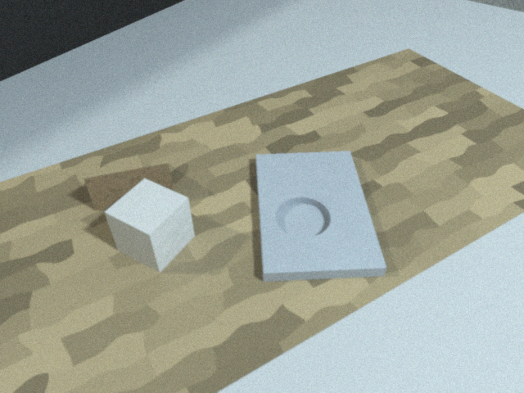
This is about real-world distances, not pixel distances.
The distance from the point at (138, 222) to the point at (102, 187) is 6.3 cm.
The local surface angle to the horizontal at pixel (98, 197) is 90 degrees.
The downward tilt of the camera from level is 44 degrees.
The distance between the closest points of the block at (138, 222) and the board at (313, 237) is 4.4 cm.
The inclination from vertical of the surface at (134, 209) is 90 degrees.
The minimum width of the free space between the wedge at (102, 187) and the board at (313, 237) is 6.2 cm.
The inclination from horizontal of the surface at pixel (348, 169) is 0 degrees.
